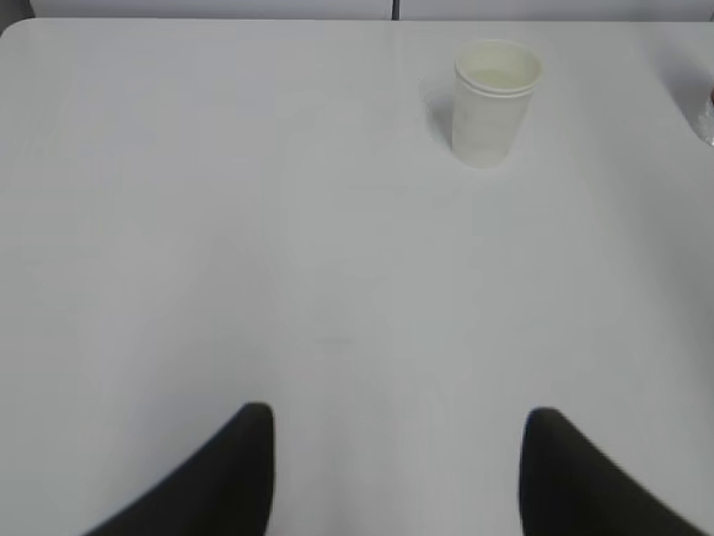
Query: Based on the photo, is the cup narrow enough to grip with fingers that open to 30 mm?
Result: No
Query: Is it left or right that the cup needs to move in order to be horizontally centred in the image?
Result: Left
